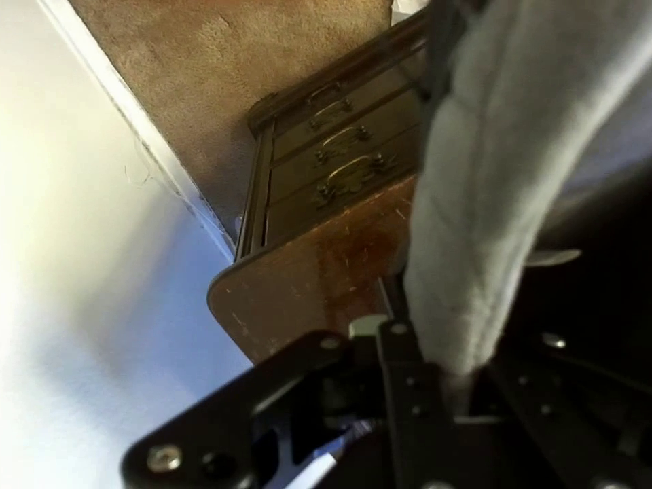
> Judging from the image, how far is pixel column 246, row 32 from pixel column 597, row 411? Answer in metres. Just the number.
1.106
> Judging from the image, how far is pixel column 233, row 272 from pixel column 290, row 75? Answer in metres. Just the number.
0.791
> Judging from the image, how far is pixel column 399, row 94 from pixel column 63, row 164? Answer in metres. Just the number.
0.529
